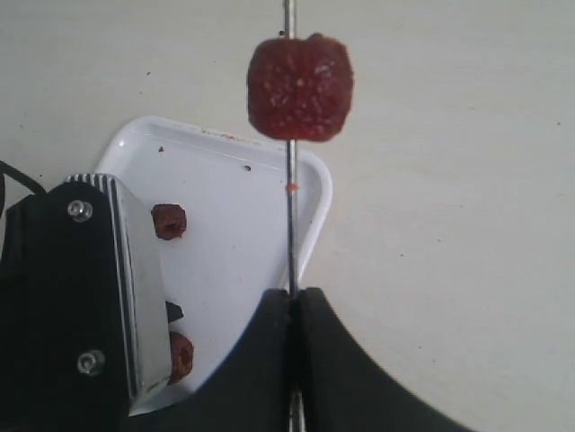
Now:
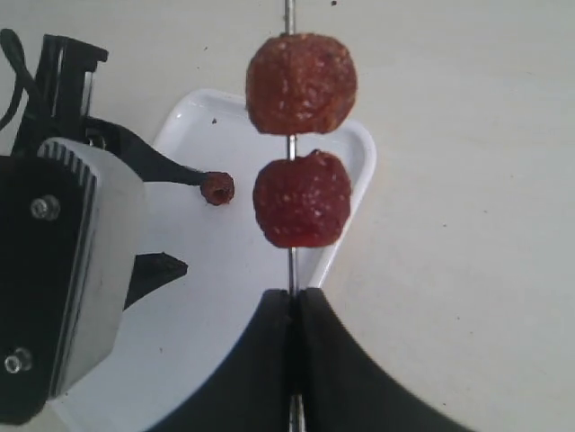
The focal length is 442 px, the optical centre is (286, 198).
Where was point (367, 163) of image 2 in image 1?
[324, 194]
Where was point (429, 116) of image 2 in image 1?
[381, 147]
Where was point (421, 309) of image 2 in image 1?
[385, 338]
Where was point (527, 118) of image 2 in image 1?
[472, 150]
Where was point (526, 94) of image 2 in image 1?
[469, 128]
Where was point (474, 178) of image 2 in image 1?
[427, 208]
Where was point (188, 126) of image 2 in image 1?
[132, 155]
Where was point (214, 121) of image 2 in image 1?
[161, 150]
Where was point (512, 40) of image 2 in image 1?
[453, 76]
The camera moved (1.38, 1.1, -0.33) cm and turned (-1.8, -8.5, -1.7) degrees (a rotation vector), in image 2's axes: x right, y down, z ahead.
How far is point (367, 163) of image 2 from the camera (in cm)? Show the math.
In image 1: (324, 194)
Lens distortion: small
Without the rotation = (324, 194) rotated by (1.8, 8.5, 1.7) degrees = (392, 182)
Shift in x = 392 - 367 = 25 px
Pixels from centre = 392 - 286 = 106 px
Depth = (focal length * move right - pixels from centre * move ahead) / shift = (442 * 1.38 - 106 * (-0.33)) / 25 = (609.96 - (-34.98)) / 25 = 644.94 / 25 = 25.8 cm
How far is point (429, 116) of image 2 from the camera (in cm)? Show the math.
In image 1: (381, 147)
Lens distortion: small
Without the rotation = (381, 147) rotated by (1.8, 8.5, 1.7) degrees = (455, 134)
Shift in x = 455 - 429 = 26 px
Pixels from centre = 455 - 286 = 169 px
Depth = (focal length * move right - pixels from centre * move ahead) / shift = (442 * 1.38 - 169 * (-0.33)) / 26 = (609.96 - (-55.77)) / 26 = 665.73 / 26 = 25.6 cm
